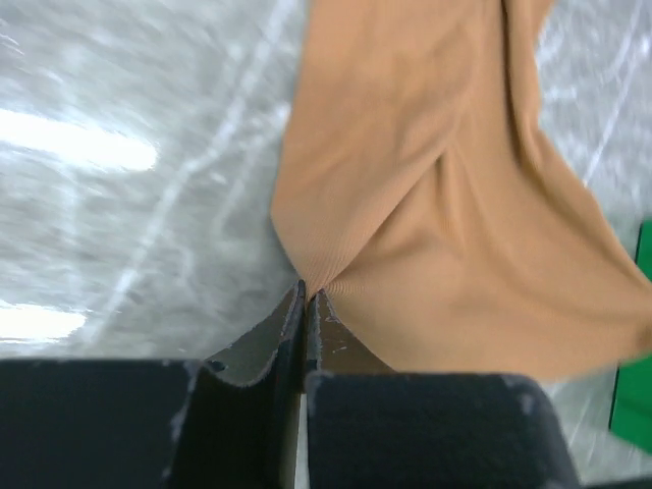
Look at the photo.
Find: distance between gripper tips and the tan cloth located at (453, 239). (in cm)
16.1
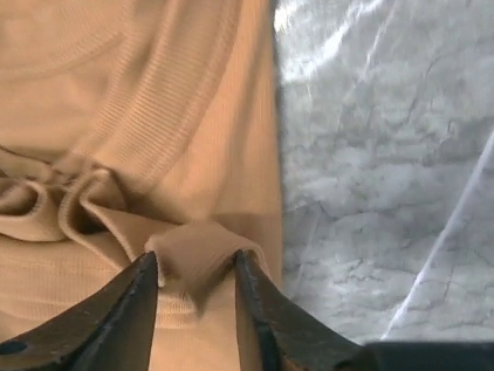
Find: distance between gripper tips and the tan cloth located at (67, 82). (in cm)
9.3
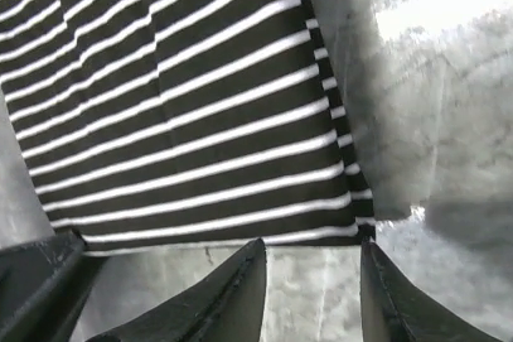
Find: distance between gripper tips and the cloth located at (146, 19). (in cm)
10.5
